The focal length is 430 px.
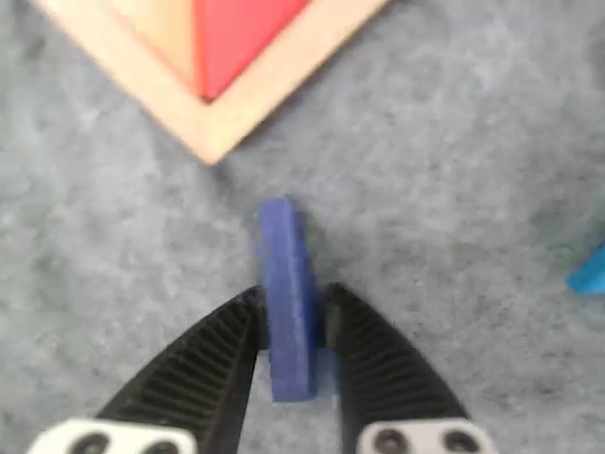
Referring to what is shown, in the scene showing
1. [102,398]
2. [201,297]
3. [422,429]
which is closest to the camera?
[422,429]

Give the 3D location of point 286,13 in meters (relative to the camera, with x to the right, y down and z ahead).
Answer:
(-0.002, -0.038, 0.078)

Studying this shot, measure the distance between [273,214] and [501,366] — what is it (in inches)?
3.16

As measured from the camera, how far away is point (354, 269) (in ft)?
0.37

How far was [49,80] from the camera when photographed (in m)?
0.09

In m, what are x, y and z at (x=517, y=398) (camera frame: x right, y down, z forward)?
(0.066, 0.053, 0.130)

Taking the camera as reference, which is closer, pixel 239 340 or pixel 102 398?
pixel 239 340

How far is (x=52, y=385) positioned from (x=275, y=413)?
0.234 ft

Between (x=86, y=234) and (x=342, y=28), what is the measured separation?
80 mm

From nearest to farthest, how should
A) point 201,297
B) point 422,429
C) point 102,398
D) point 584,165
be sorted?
1. point 422,429
2. point 584,165
3. point 201,297
4. point 102,398

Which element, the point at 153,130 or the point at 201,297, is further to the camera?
the point at 201,297

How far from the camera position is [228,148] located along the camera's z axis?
9.1 centimetres

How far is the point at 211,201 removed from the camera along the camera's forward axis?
107 millimetres

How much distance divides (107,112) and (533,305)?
117 mm

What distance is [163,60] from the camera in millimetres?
84

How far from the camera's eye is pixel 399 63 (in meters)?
0.09

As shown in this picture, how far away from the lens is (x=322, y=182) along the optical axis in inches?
4.03

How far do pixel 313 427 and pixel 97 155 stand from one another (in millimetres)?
105

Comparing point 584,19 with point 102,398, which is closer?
point 584,19

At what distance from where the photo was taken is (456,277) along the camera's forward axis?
11.2 centimetres

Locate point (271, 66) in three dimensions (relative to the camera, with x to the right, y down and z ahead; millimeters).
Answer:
(-5, -30, 82)

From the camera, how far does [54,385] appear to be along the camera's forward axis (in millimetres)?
137

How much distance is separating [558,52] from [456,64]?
0.02 meters
